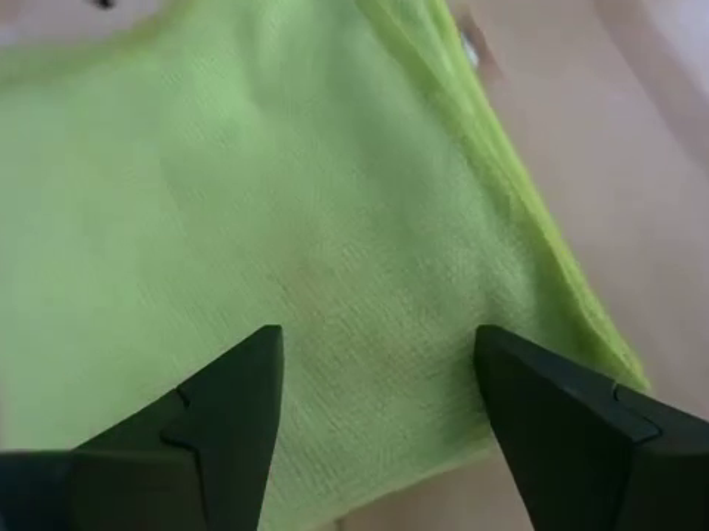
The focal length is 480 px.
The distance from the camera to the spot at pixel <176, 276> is 13.4 centimetres.
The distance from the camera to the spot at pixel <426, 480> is 11.6 centimetres.
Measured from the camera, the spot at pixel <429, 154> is 12.9 centimetres away.
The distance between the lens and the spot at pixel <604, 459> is 6.6 centimetres.
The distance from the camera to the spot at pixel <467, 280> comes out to 11.9 centimetres.
